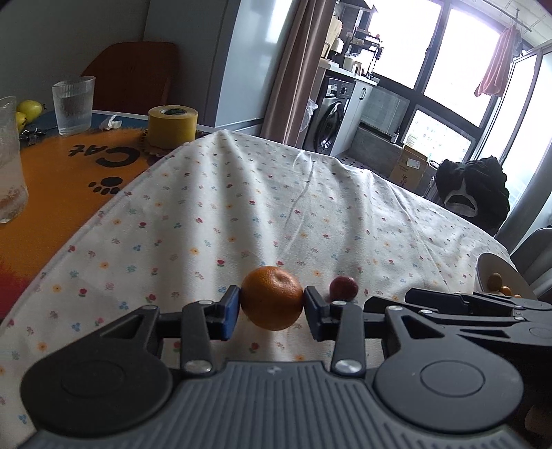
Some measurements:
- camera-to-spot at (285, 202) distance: 31.3 centimeters
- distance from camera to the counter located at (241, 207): 27.4 centimeters
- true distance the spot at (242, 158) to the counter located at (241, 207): 12.3 centimeters
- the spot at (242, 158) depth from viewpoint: 36.5 centimeters
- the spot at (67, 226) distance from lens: 19.6 centimeters
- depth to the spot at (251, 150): 40.7 centimeters
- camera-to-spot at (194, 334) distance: 7.6 centimeters
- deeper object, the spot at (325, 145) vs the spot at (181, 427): the spot at (325, 145)
